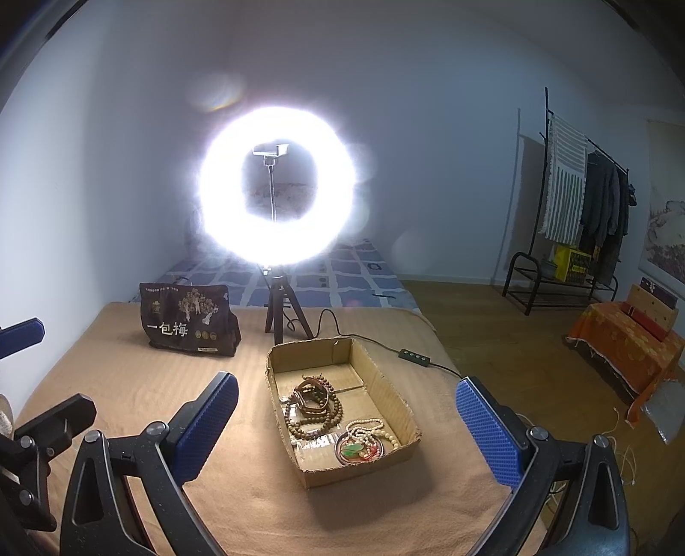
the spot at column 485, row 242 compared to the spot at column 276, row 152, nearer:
The spot at column 276, row 152.
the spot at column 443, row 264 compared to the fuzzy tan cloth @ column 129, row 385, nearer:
The fuzzy tan cloth @ column 129, row 385.
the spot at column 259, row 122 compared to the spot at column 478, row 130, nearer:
The spot at column 259, row 122.
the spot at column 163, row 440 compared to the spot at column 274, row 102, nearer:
The spot at column 163, row 440.
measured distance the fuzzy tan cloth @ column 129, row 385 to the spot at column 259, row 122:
543 mm.
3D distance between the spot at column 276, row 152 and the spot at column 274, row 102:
1382 mm.
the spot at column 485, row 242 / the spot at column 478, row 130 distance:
887 mm.
